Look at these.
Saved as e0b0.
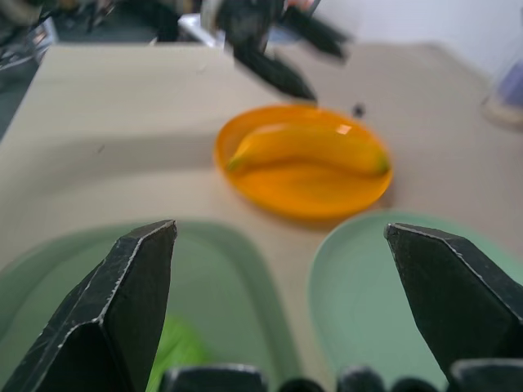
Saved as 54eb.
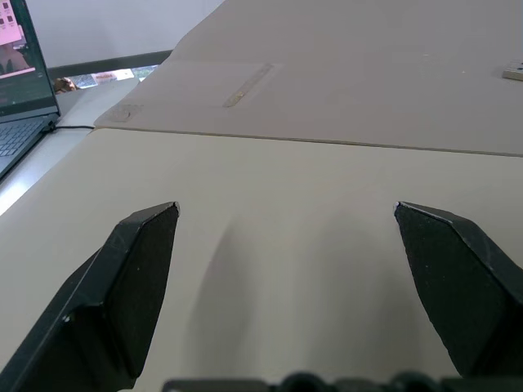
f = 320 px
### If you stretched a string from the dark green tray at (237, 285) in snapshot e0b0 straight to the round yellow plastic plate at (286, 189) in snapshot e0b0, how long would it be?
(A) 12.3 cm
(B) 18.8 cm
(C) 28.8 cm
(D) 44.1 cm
A

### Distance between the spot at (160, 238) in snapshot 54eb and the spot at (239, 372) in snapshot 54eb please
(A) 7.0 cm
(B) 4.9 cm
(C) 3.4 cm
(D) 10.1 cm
B

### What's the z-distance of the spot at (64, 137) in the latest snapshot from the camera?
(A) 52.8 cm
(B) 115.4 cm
A

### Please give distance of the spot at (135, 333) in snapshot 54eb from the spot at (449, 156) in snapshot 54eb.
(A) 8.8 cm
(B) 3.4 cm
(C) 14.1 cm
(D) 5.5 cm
C

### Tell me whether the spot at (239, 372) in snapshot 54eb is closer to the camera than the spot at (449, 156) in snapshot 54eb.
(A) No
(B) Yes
B

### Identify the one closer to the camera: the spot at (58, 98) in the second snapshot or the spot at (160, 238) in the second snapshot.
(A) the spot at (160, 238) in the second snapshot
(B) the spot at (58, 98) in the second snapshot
A

